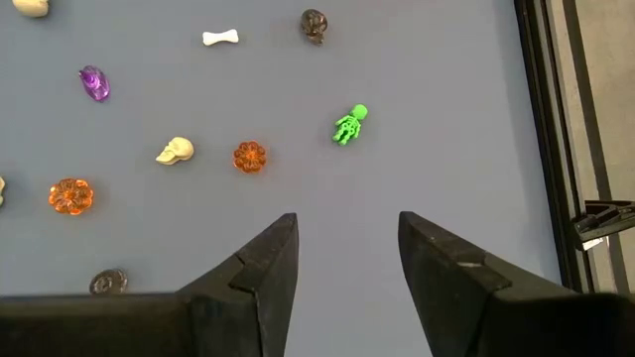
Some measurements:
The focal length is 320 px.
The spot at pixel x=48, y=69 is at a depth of 8.2 in.
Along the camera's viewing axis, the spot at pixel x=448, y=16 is 11.3 in out.
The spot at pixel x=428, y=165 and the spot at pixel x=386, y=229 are 2.6 in apart.
